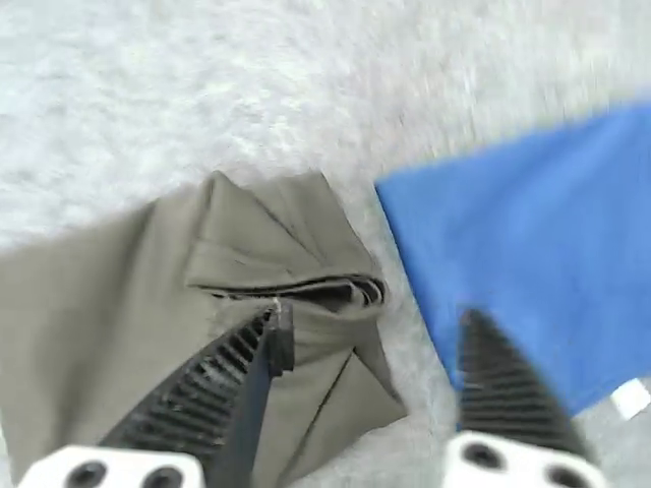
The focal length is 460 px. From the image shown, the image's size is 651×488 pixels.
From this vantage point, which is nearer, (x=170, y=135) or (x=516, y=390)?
(x=516, y=390)

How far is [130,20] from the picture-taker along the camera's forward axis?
234 mm

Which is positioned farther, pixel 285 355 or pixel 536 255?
pixel 536 255

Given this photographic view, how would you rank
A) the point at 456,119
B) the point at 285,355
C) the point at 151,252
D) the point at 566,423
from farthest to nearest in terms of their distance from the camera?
the point at 456,119
the point at 151,252
the point at 285,355
the point at 566,423

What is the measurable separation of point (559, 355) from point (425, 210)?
9.5 cm

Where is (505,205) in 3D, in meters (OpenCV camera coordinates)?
(0.098, -0.018, 0.239)

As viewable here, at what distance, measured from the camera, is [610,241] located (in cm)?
25.1

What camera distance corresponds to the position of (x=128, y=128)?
225 mm

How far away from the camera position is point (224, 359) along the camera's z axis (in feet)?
0.333

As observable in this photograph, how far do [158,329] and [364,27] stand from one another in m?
0.194

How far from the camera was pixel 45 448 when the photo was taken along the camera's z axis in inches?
7.71

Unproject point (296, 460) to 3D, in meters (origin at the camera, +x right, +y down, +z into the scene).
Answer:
(-0.009, 0.102, 0.216)

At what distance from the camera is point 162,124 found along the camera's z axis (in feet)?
0.750

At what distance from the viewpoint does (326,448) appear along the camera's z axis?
0.721 ft

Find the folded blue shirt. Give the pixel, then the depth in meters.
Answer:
[529,244], 0.238 meters

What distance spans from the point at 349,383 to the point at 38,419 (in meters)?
0.138

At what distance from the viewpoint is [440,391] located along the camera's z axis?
0.236 m

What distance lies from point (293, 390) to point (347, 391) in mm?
27
